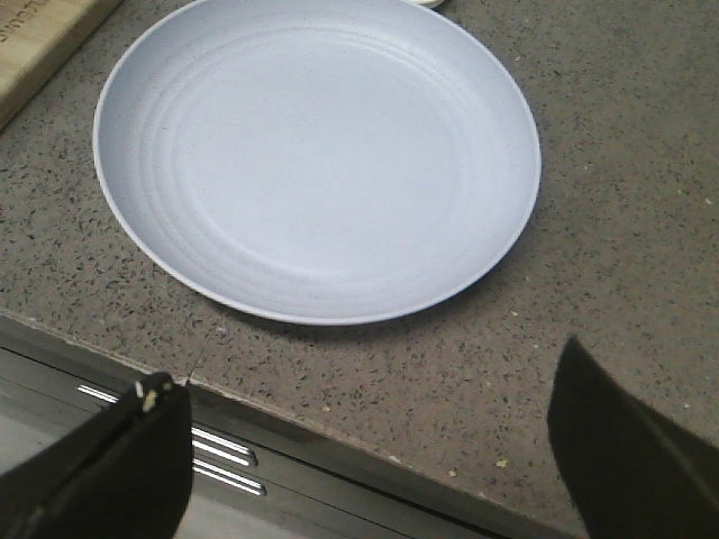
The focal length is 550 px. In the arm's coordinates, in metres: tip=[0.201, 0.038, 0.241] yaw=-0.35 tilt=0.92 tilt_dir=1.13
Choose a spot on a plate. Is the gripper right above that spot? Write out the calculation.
Plate: at (322, 162)
Going straight down, the gripper lands at: (336, 505)
Gap right in the picture ≈ -0.009 m
Gap up in the picture ≈ 0.174 m
Picture right, in the arm's axes = (cos(yaw), sin(yaw)) = (cos(-0.35), sin(-0.35)) = (0.939, -0.343)
Picture up, in the arm's axes = (-sin(yaw), cos(yaw)) = (0.343, 0.939)
Move = gap right × picture right + gap up × picture up = -0.009 × (0.939, -0.343) + 0.174 × (0.343, 0.939) = (0.051, 0.166) m
Target = tip + move = (0.201, 0.038) + (0.051, 0.166) = (0.252, 0.204) m
Distance to move = √(0.051² + 0.166²) = 0.174 m
Lined up (within 0.02 m)? 0.174 ≥ 0.02, so no
